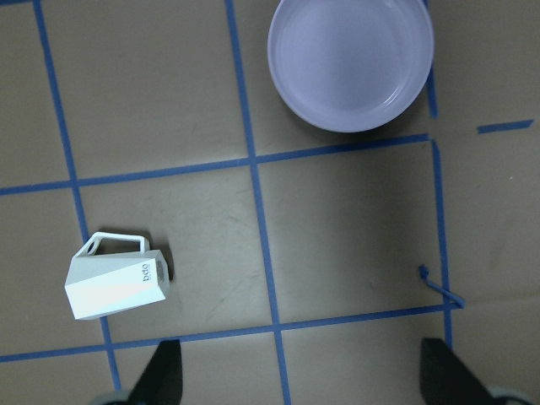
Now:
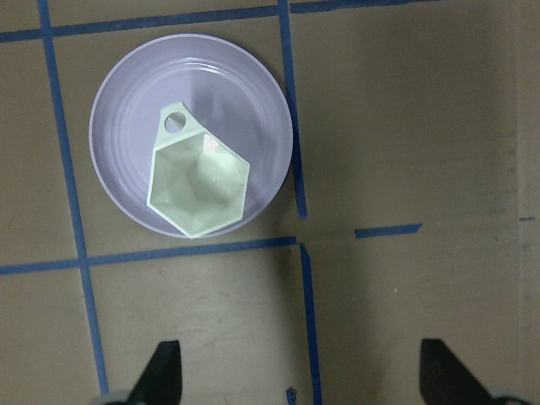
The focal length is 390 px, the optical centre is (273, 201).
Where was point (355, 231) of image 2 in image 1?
[478, 128]
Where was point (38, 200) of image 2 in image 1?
[216, 110]
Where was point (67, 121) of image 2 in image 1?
[241, 42]
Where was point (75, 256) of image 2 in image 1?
[246, 156]
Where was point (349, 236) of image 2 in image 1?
[472, 132]
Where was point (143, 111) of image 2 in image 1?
[305, 30]
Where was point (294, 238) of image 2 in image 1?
[427, 135]
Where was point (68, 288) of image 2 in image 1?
[240, 184]
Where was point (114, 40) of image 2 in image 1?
out of view
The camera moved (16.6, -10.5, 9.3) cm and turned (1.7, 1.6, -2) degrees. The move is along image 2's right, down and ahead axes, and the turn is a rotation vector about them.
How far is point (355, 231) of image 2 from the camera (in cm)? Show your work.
In image 1: (478, 128)
Lens distortion: small
Without the rotation = (478, 128) rotated by (-1.7, -1.6, 2) degrees = (466, 148)
Shift in x = 466 - 355 = 111 px
Pixels from centre = 466 - 273 = 193 px
Depth = (focal length · move right - pixels from centre · move ahead) / shift = (390 · 16.6 - 193 · 9.3) / 111 = (6474 - 1794.9) / 111 = 4679.1 / 111 = 42.2 cm
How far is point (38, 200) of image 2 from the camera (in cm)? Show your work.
In image 1: (216, 110)
Lens distortion: small
Without the rotation = (216, 110) rotated by (-1.7, -1.6, 2) degrees = (208, 120)
Shift in x = 208 - 38 = 170 px
Pixels from centre = 208 - 273 = -65 px
Depth = (focal length · move right - pixels from centre · move ahead) / shift = (390 · 16.6 - (-65) · 9.3) / 170 = (6474 - (-604.5)) / 170 = 7078.5 / 170 = 41.6 cm
